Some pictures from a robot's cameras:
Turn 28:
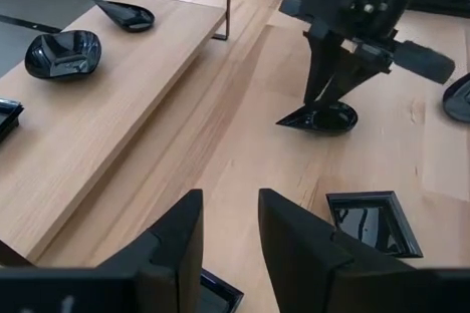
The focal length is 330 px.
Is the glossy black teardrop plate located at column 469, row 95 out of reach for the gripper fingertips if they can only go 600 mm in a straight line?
nope
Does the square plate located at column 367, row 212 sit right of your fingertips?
yep
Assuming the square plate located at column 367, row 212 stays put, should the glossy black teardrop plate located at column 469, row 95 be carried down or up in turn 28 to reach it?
down
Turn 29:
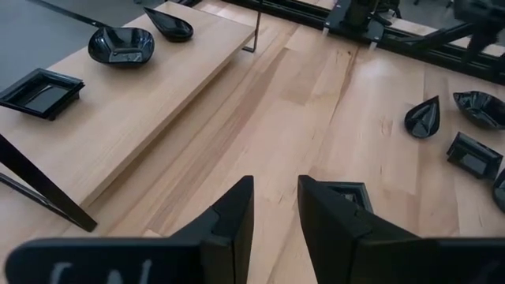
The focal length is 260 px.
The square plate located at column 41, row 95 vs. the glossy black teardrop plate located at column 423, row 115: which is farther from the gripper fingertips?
the glossy black teardrop plate
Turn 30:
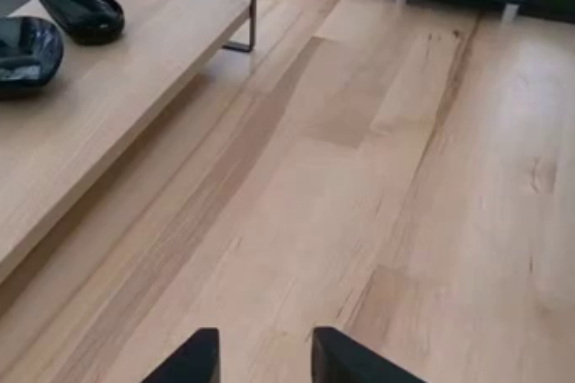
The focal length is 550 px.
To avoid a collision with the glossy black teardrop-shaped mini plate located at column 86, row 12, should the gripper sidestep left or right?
right
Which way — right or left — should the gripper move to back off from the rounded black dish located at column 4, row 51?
right
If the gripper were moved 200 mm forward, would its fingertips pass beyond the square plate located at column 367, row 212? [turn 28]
yep
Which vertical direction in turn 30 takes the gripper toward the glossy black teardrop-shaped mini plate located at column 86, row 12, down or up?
up
